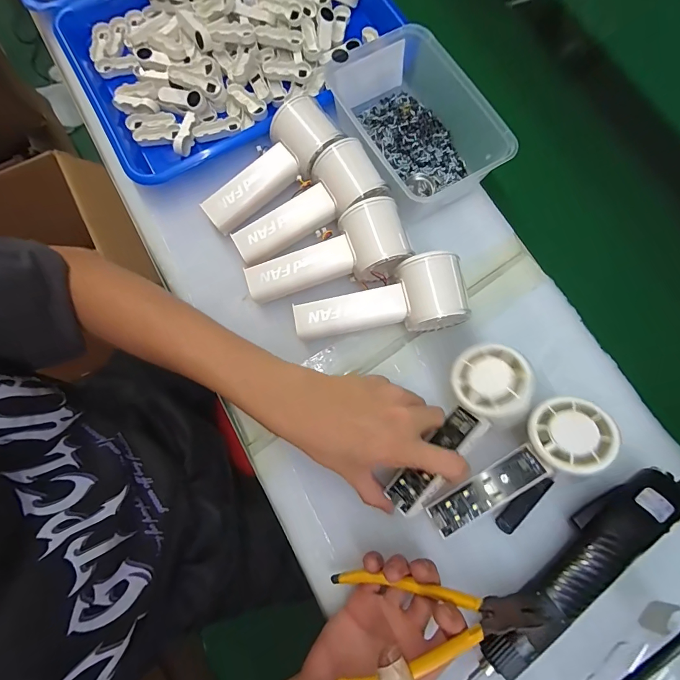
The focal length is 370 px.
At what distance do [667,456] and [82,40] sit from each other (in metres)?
0.702

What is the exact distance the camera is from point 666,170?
2.755 ft

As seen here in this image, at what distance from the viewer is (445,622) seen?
25.0cm

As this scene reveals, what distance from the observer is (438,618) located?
0.251m

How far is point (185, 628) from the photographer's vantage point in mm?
413

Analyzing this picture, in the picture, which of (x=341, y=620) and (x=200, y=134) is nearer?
(x=341, y=620)

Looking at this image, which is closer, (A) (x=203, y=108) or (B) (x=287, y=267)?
(B) (x=287, y=267)

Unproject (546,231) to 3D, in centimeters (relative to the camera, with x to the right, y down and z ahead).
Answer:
(58.4, -30.6, 105.2)

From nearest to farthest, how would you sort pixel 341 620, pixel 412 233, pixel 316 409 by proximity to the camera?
pixel 316 409
pixel 341 620
pixel 412 233

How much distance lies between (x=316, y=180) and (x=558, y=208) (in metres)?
0.985

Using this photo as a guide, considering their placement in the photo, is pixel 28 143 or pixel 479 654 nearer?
pixel 479 654

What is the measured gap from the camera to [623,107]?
0.944 m

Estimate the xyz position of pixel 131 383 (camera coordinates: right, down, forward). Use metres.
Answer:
(-0.272, 0.056, 0.486)

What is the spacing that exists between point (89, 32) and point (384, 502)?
57.4cm

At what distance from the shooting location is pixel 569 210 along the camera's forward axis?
3.391 feet

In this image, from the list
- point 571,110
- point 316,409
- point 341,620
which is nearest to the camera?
point 316,409

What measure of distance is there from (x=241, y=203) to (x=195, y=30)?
201 mm

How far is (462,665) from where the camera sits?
0.285 metres

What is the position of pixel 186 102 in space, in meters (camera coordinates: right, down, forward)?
(-0.156, -0.241, 0.378)

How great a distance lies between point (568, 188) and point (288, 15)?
3.222 ft

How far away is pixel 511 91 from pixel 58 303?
4.412 ft

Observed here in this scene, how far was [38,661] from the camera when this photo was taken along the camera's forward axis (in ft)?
0.691

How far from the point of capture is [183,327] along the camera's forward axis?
29.0 centimetres
